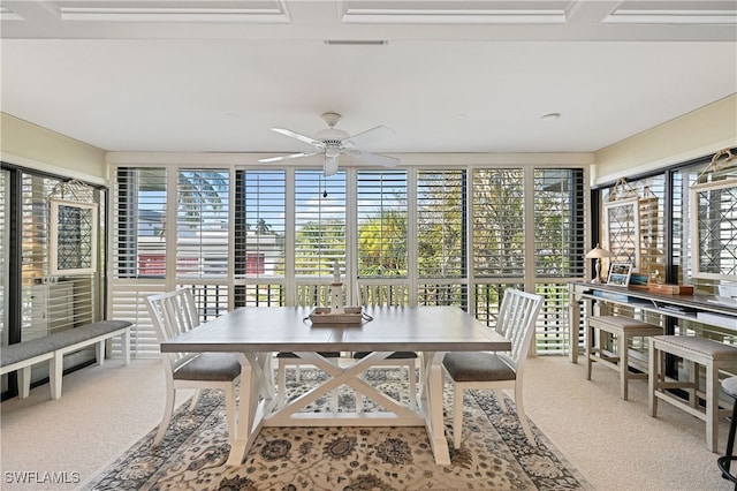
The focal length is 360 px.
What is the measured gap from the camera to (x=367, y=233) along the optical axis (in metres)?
4.27

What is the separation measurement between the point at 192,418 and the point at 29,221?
2475mm

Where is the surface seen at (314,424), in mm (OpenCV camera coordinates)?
(-386, 1291, 2584)

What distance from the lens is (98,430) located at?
102 inches

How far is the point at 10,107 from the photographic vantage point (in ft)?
9.43

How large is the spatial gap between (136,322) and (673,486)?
195 inches

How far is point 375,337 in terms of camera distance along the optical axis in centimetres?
223

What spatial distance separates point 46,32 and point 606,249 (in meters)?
4.93

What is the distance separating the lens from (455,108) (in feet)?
9.52

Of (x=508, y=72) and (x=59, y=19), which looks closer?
(x=59, y=19)

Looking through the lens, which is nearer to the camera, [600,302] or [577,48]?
[577,48]

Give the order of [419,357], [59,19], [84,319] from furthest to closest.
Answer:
[84,319] → [419,357] → [59,19]

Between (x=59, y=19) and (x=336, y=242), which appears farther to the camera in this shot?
(x=336, y=242)

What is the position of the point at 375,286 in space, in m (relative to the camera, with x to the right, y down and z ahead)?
(0.09, 0.48, 4.22)

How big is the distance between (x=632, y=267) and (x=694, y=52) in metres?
2.17

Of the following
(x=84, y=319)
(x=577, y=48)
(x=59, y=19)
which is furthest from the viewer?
(x=84, y=319)

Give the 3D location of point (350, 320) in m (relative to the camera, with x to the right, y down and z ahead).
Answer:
(-0.13, 0.55, 2.61)

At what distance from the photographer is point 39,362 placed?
3193 mm

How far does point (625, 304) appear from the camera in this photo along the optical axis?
10.5ft

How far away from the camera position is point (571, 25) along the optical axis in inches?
60.9

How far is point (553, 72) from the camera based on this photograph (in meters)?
2.29

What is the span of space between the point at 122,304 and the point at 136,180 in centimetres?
148

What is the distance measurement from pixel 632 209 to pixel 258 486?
4.08 m
